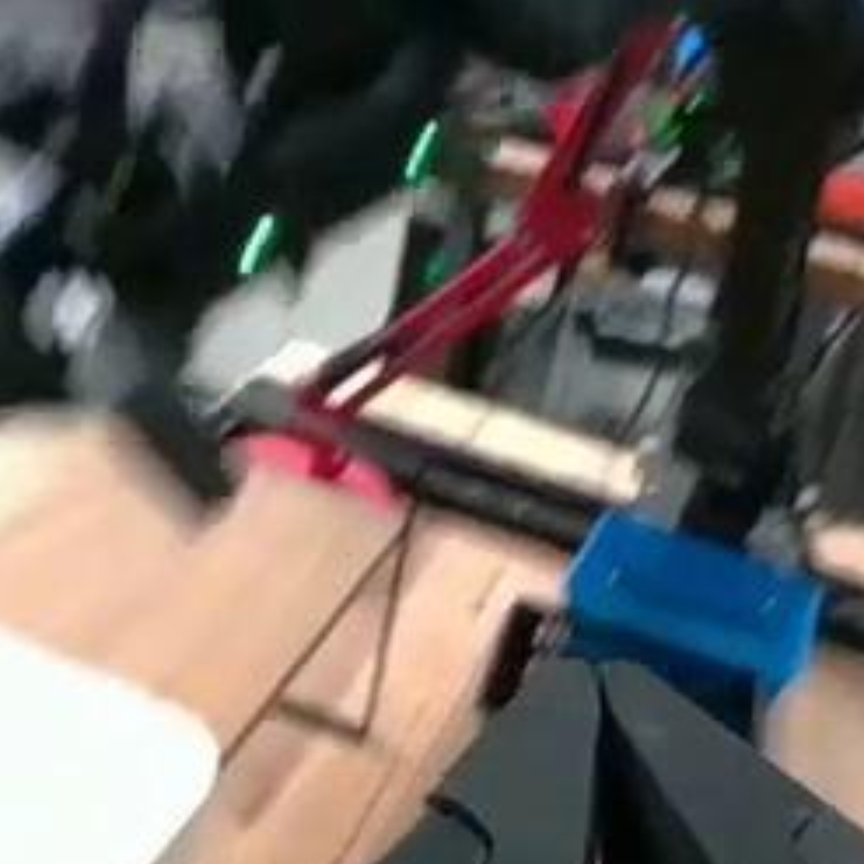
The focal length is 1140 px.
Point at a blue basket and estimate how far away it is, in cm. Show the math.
Position in the image: (683, 610)
Endpoints: (566, 578), (806, 666)
Size in the image = √((806 - 566)² + (666 - 578)²) = 256 px
Real size ≈ 15.7 cm
Depth = focal length × real size / size in the image = 1140 × 15.7 / 256 = 69.9 cm
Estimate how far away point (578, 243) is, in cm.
69.3
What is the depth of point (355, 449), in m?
0.88
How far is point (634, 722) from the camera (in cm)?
8.9
